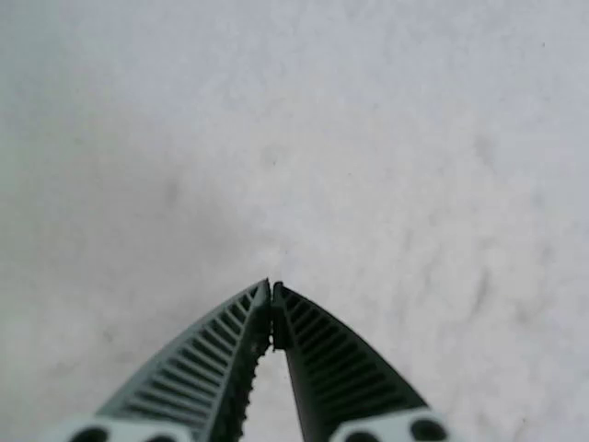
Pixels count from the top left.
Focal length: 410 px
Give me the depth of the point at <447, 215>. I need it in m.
0.156
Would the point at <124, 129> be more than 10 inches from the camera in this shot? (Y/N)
N.
